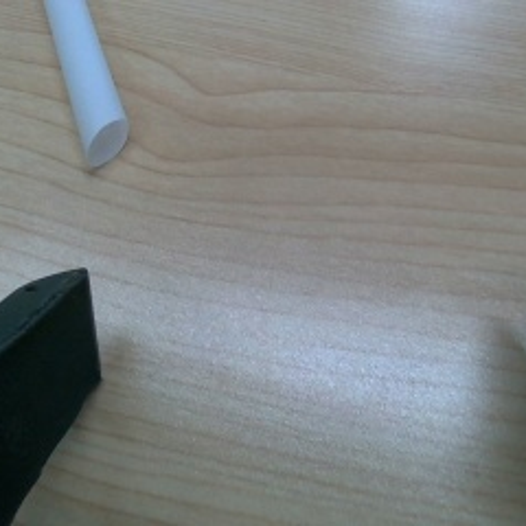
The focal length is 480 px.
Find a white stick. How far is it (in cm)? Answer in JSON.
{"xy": [101, 119], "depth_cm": 11.6}
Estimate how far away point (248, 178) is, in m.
0.121
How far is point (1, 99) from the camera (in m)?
0.133
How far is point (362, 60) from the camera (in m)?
0.141
